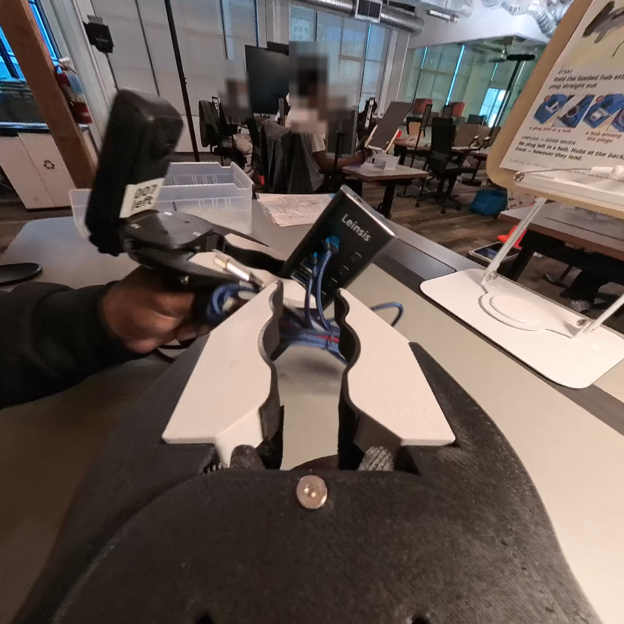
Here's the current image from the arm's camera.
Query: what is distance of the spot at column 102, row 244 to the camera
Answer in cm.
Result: 21.1 centimetres
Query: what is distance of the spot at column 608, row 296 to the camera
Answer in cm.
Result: 176.5 centimetres
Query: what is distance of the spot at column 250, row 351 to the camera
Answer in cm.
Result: 9.0 centimetres
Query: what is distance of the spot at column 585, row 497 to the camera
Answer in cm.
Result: 19.8 centimetres
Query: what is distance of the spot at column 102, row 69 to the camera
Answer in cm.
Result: 467.5 centimetres
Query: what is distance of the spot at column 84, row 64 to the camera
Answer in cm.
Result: 442.9 centimetres
